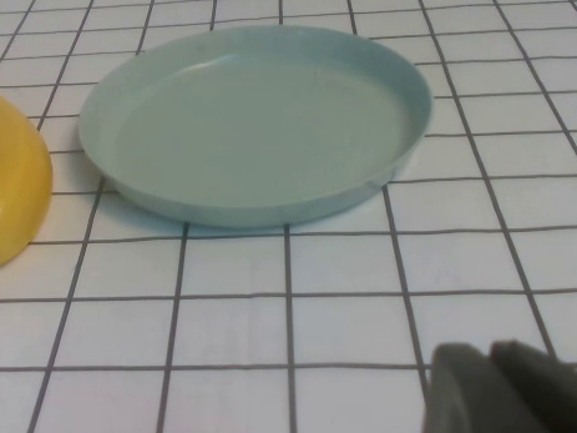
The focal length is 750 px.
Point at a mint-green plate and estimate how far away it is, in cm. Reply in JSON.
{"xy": [259, 120], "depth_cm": 47.0}
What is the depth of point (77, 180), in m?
0.446
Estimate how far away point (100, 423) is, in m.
0.302
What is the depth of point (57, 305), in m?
0.361
